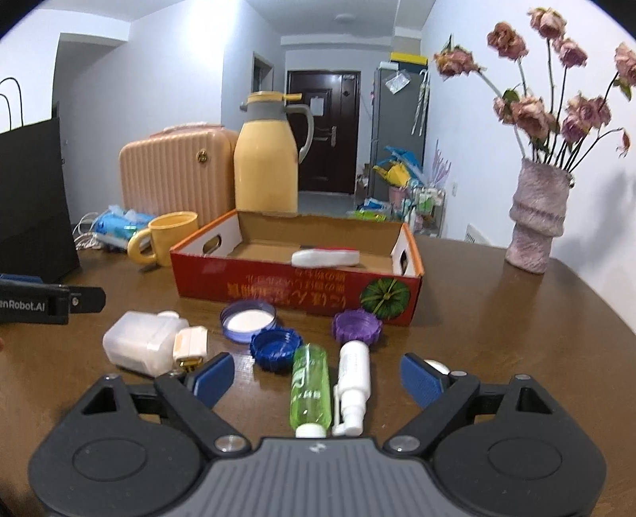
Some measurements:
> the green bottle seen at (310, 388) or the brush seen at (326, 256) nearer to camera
The closer one is the green bottle.
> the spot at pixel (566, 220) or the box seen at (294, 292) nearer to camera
The closer one is the box seen at (294, 292).
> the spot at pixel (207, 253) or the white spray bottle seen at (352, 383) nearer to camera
The closer one is the white spray bottle seen at (352, 383).
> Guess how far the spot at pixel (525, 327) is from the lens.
Around 35.3 centimeters.
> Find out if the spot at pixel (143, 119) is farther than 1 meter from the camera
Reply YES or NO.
YES
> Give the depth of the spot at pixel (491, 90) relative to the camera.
104.6 centimeters, roughly.
